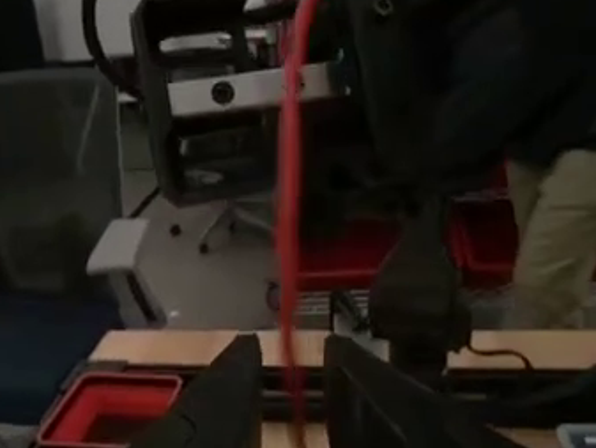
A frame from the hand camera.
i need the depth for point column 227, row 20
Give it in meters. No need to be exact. 0.17 m
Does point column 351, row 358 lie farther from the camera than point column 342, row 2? no
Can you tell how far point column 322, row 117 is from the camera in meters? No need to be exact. 0.17 m
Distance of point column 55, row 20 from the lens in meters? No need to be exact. 4.61 m
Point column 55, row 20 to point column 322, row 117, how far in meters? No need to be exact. 5.14 m
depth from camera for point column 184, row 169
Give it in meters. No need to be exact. 0.15 m
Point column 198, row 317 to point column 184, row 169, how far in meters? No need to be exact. 2.35 m
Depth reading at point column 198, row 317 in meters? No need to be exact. 2.43 m
